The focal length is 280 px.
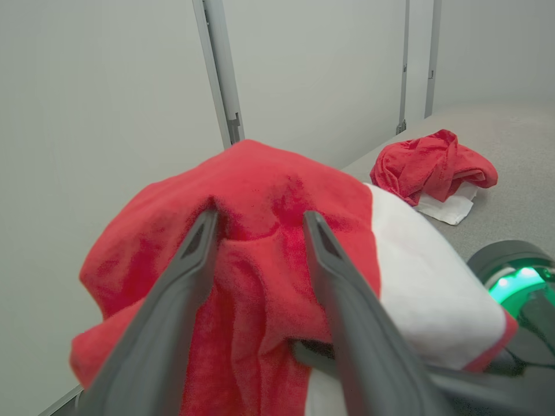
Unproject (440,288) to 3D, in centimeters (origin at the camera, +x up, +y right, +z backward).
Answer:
(-2.5, 5.0, -8.7)

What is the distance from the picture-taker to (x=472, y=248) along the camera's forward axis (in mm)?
379

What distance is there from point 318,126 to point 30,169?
815 mm

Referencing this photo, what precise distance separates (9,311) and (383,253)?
646 millimetres

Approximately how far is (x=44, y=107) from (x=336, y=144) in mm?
912

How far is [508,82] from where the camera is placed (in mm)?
1030

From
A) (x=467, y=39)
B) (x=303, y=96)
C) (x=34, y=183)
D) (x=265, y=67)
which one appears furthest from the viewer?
(x=467, y=39)

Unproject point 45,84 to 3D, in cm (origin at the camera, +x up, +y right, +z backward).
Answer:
(20.0, -37.5, -42.6)

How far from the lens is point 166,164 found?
0.617 metres

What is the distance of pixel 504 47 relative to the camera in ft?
3.266

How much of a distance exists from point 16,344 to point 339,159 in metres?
1.086

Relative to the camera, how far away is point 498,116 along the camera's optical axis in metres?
0.823

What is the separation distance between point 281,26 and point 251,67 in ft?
0.508

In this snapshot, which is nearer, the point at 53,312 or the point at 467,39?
the point at 53,312

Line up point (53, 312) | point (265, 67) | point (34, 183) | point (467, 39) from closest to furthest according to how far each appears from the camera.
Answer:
point (34, 183)
point (53, 312)
point (265, 67)
point (467, 39)

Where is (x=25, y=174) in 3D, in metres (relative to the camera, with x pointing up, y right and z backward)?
(0.055, -0.414, -0.437)

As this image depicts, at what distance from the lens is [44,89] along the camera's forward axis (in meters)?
0.426

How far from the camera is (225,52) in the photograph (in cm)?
65.0

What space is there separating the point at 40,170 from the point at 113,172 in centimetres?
11.8

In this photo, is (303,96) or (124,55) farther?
(303,96)

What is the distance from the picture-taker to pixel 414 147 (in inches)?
18.80

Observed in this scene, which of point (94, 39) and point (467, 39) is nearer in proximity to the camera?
point (94, 39)

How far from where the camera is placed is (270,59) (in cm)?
75.1
